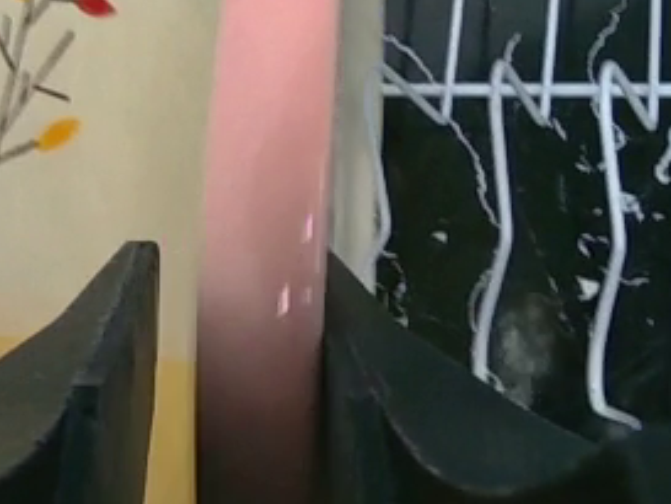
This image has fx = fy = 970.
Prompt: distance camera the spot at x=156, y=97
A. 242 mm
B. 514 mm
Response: A

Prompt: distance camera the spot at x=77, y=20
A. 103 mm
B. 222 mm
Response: B

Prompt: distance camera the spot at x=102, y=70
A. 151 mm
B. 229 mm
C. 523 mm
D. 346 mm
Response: B

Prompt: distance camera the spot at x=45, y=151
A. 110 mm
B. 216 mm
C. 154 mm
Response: B

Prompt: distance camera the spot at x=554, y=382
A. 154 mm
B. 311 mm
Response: B

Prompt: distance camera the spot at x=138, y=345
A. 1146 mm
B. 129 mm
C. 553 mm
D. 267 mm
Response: B

